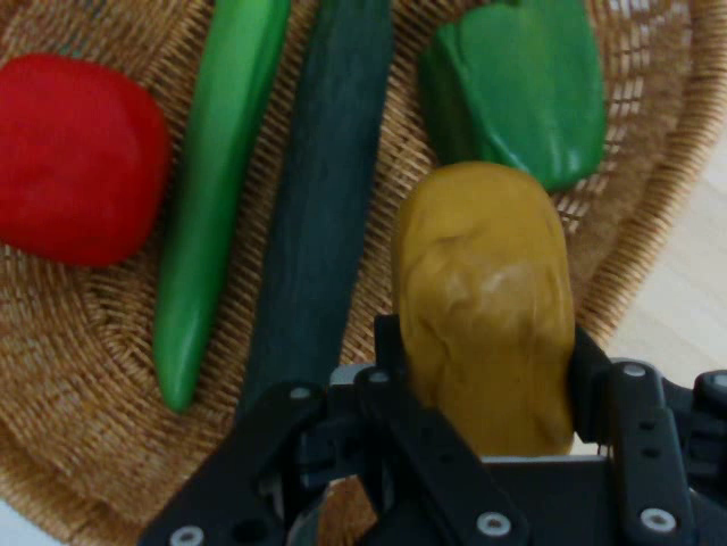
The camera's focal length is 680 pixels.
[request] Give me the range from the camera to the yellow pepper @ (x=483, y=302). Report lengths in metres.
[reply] 0.159 m
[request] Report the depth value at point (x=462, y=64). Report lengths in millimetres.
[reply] 277 mm
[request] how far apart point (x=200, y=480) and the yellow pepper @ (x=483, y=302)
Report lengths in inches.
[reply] 3.0 in
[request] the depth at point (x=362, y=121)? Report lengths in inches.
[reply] 10.9 in
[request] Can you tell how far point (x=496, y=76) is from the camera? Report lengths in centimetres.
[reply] 27.4 cm
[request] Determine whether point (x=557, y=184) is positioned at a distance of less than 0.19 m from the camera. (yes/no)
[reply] no
